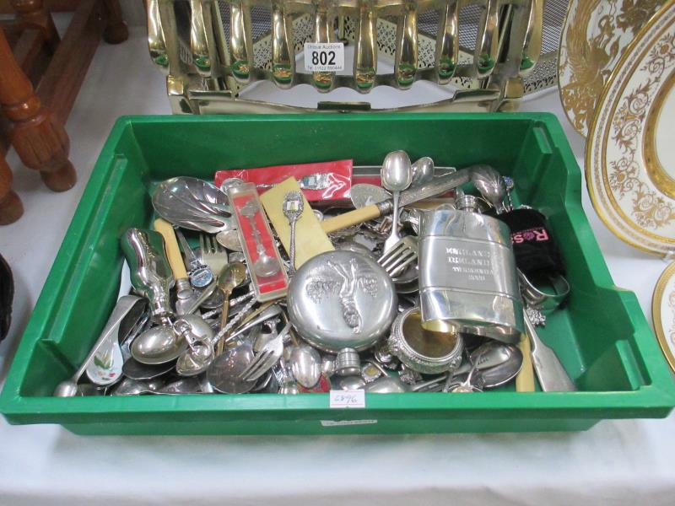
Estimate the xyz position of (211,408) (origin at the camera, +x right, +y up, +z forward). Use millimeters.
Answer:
(-102, -126, 409)

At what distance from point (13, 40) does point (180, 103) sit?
44 cm

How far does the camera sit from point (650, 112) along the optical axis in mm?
559

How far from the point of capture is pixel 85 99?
0.88 metres

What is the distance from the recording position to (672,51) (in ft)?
1.72

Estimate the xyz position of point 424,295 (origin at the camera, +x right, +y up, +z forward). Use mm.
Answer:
(85, -42, 495)

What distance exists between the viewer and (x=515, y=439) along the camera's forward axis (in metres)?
0.49

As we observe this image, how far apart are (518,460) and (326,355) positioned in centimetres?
21

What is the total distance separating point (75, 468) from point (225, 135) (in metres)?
0.40

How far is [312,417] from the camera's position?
0.43 m

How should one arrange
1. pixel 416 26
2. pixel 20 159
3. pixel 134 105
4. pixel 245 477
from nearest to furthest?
pixel 245 477 → pixel 416 26 → pixel 20 159 → pixel 134 105

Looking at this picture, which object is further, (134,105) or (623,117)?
(134,105)

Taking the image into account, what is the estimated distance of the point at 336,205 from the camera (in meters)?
0.66

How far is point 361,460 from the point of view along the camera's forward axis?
1.58ft

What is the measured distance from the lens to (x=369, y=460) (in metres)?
0.48

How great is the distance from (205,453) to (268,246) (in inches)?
9.0

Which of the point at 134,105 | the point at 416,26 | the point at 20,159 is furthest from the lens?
the point at 134,105

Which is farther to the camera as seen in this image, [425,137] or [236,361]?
[425,137]

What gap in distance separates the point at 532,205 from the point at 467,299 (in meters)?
0.24

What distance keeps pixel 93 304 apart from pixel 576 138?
697 millimetres

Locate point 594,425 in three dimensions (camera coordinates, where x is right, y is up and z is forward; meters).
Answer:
(0.25, -0.17, 0.49)

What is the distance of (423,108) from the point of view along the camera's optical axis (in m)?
0.68

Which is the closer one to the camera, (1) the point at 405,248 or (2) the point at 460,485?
(2) the point at 460,485
